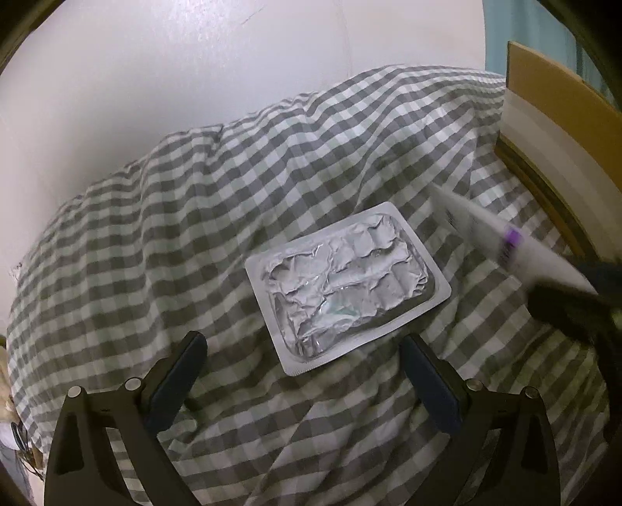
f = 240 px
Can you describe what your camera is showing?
My two dark gripper fingers are over rumpled grey-and-white checked fabric, with a crinkled silver foil pack lying between them and a blurry white item with a purple mark off to the right.

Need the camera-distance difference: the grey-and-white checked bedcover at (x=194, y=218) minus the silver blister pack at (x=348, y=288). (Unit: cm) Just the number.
2.5

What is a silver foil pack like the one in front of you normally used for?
Holding pills or other small items

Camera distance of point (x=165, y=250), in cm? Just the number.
13.1

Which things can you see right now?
I can see a foil-backed pack, checked fabric, a white item with a purple mark, part of a brown and white box-like object, and my dark gripper fingers.

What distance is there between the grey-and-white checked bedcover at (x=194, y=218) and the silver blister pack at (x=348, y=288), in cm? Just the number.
10.3

